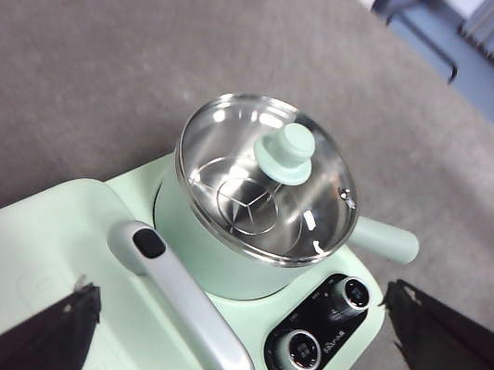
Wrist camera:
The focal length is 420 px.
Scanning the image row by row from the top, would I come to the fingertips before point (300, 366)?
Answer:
Yes.
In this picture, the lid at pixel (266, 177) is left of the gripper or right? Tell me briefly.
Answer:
Should be right.
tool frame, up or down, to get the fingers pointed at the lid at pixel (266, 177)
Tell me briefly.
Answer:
Shift down.
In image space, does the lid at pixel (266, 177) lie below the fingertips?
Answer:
No.
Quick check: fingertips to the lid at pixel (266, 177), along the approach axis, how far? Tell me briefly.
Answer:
210 millimetres or so.
